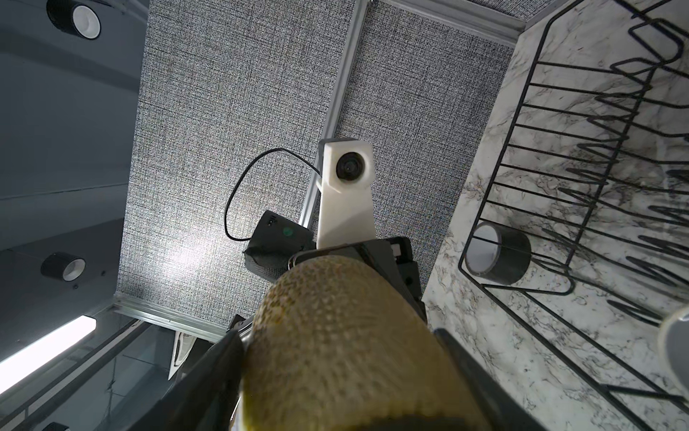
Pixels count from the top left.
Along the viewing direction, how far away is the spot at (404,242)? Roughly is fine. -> 8 inches
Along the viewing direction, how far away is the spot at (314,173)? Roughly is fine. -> 28 inches
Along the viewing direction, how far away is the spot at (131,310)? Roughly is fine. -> 31 inches
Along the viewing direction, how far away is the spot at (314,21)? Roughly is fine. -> 26 inches
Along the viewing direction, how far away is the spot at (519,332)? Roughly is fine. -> 15 inches
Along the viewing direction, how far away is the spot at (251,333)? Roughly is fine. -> 4 inches
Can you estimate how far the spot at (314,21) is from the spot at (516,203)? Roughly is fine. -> 26 inches
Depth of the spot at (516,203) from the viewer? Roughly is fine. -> 18 inches
